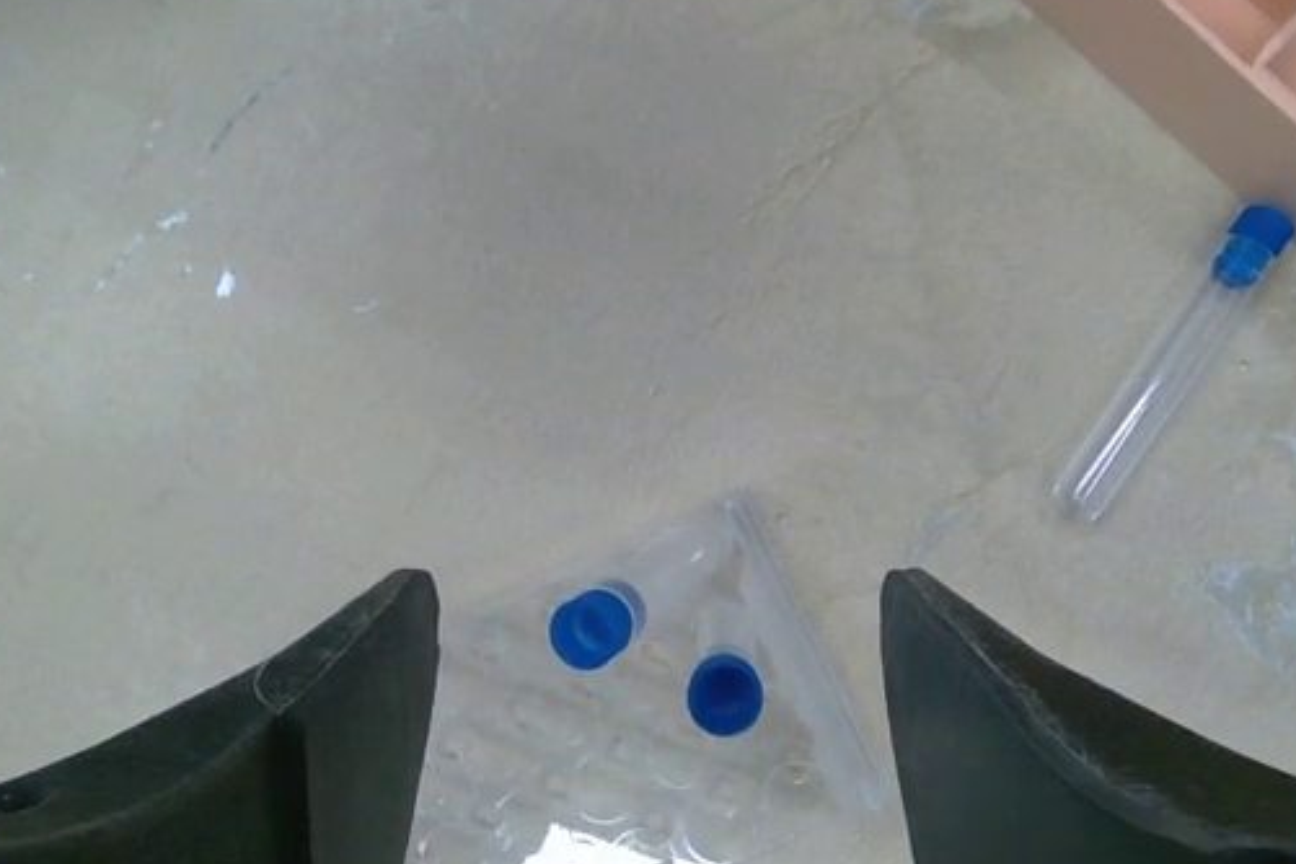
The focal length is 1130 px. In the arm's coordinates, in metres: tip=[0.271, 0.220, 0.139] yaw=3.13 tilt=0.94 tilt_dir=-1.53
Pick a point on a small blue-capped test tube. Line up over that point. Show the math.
Small blue-capped test tube: pixel (1263, 231)
Where the gripper would land: (704, 557)
Offset right in the image ≈ 0.130 m
Offset up in the image ≈ 0.076 m
Image right, in the arm's axes = (cos(yaw), sin(yaw)) = (cos(3.13), sin(3.13)) = (-1.000, 0.012)
Image up, in the arm's axes = (-sin(yaw), cos(yaw)) = (-0.012, -1.000)
Move = offset right × image right + offset up × image up = 0.130 × (-1.000, 0.012) + 0.076 × (-0.012, -1.000) = (-0.131, -0.074) m
Target = tip + move = (0.271, 0.220) + (-0.131, -0.074) = (0.140, 0.146) m
Length of the move = √((-0.131)² + (-0.074)²) = 0.150 m
Lined up before the move (within 0.02 m)? 0.150 ≥ 0.02, so no
